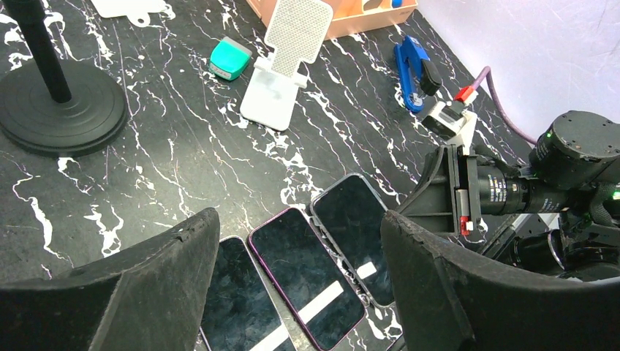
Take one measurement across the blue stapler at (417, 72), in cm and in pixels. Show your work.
True span ≈ 6.7 cm
Edge pixels: (399, 76), (436, 69)
Apparent span = √((436 - 399)² + (76 - 69)²) = 38 px
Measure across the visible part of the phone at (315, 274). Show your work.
True span ≈ 7.0 cm
Edge pixels: (282, 296), (334, 262)
Apparent span = √((334 - 282)² + (296 - 262)²) = 62 px
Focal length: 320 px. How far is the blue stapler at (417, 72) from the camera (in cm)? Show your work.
Distance from the camera = focal length × true span / apparent span = 320 × 6.7 / 38 = 56.4 cm
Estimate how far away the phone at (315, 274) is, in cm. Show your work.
Distance from the camera = focal length × true span / apparent span = 320 × 7.0 / 62 = 36.1 cm
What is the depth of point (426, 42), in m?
0.653
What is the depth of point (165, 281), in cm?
9.2
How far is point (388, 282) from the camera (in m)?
0.376
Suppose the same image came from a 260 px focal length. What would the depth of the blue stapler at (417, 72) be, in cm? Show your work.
Distance from the camera = focal length × true span / apparent span = 260 × 6.7 / 38 = 45.8 cm
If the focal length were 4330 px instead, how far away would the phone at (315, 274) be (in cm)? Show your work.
Distance from the camera = focal length × true span / apparent span = 4330 × 7.0 / 62 = 488.9 cm
